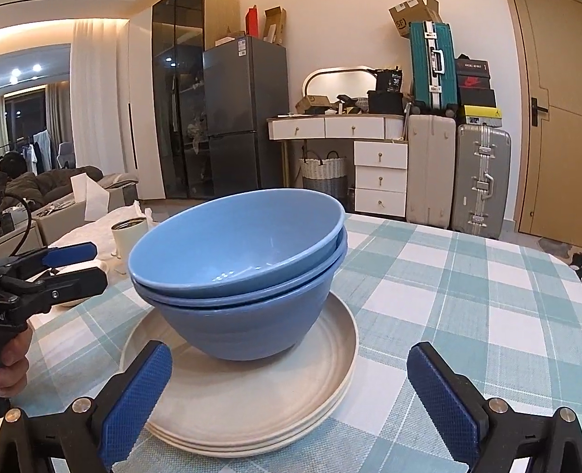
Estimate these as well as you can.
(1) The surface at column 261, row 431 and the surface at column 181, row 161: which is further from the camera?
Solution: The surface at column 181, row 161 is the farther one.
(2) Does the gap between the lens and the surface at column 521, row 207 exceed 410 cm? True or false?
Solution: False
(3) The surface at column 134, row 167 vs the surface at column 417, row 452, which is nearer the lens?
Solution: Looks like the surface at column 417, row 452.
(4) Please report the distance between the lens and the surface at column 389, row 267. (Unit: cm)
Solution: Depth: 44 cm.
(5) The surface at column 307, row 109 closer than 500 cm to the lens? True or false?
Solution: True
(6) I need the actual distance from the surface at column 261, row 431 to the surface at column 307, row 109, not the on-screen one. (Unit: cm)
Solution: About 226 cm, straight-line.
